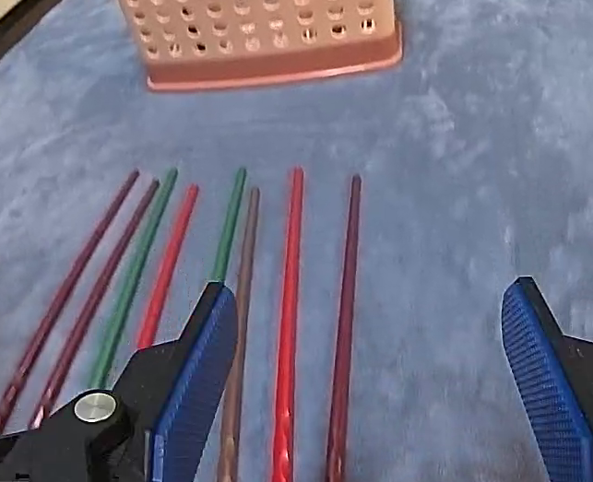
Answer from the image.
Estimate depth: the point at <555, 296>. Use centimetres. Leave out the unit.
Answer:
23.8
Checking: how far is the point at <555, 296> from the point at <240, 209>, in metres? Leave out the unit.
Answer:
0.170
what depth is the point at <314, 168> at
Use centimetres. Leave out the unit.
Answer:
32.1
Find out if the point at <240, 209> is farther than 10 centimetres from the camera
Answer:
yes
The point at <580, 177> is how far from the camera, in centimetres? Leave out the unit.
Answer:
27.4
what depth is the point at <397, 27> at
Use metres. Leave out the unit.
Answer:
0.385
